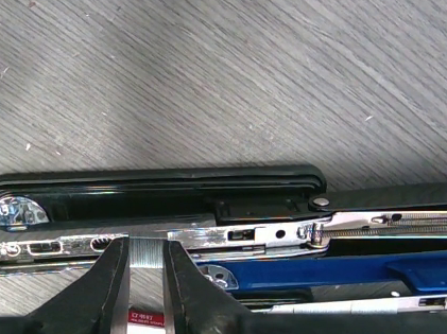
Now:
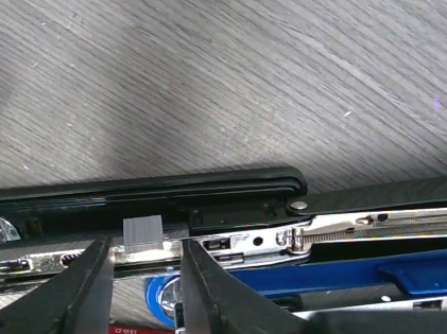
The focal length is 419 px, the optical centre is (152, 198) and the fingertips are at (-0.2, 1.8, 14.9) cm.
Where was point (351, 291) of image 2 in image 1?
[359, 286]
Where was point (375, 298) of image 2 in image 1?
[382, 293]
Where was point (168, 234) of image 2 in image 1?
[195, 224]
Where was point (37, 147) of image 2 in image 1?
[70, 134]
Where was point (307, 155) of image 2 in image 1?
[328, 155]
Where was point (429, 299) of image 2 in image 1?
[435, 296]
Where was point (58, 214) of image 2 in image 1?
[87, 199]
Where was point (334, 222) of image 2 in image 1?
[352, 219]
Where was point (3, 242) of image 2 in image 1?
[32, 224]
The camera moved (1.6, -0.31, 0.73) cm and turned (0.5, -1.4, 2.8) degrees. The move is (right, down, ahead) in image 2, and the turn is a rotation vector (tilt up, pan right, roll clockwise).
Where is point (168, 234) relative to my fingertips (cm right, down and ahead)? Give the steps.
Same point in image 1: (195, 224)
Lens distortion: small
Corrected for the turn = (195, 224) rotated by (-0.5, 1.4, -2.8) degrees = (207, 225)
Shift in x = 207 − 168 = 39 px
Pixels from centre = 207 − 152 = 55 px
Depth = (focal length × move right − pixels from centre × move ahead) / shift = (419 × 1.6 − 55 × 0.73) / 39 = (670.4 − 40.15) / 39 = 630.25 / 39 = 16.2 cm
Right of the camera = (x − centre x) × depth / focal length = (168 − 152) × 16.2 / 419 = 0.6 cm
Down from the camera = (y − centre y) × depth / focal length = (234 − 198) × 16.2 / 419 = 1.4 cm
Offset = (right, down, depth) − fingertips = (0.6, 1.4, 16.2) − (-0.2, 1.8, 14.9) = (0.8, -0.4, 1.3) cm
Between the fingers? maybe
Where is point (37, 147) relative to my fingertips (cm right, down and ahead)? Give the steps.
Same point in image 1: (70, 134)
Lens distortion: small
Corrected for the turn = (70, 134) rotated by (-0.5, 1.4, -2.8) degrees = (78, 142)
Shift in x = 78 − 37 = 41 px
Pixels from centre = 78 − 152 = -74 px
Depth = (focal length × move right − pixels from centre × move ahead) / shift = (419 × 1.6 − (-74) × 0.73) / 41 = (670.4 − (-54.02)) / 41 = 724.42 / 41 = 17.7 cm
Right of the camera = (x − centre x) × depth / focal length = (37 − 152) × 17.7 / 419 = -4.9 cm
Down from the camera = (y − centre y) × depth / focal length = (147 − 198) × 17.7 / 419 = -2.2 cm
Offset = (right, down, depth) − fingertips = (-4.9, -2.2, 17.7) − (-0.2, 1.8, 14.9) = (-4.7, -4.0, 2.8) cm
Between the fingers? no
